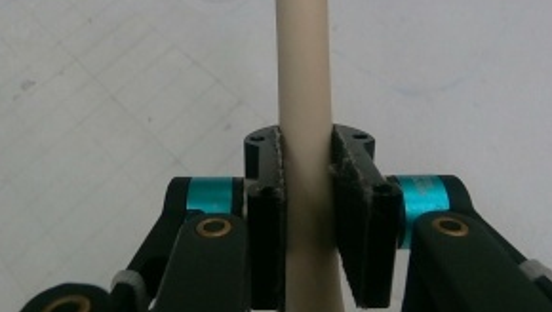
distance camera to the spoon at 301,61 (inches) = 3.9
the spot at pixel 400,71 depth (from camera) (inches) = 8.9
range to the spot at pixel 134,183 (inches) = 8.2
Euclidean the spoon at 301,61–the spot at pixel 206,77 (inches) = 5.6
depth to the spot at pixel 393,219 (inches) = 3.0
the spot at pixel 206,77 depth beyond the spot at pixel 452,227 (inches) = 6.3
measured depth of the spot at pixel 8,86 (inches) = 9.4
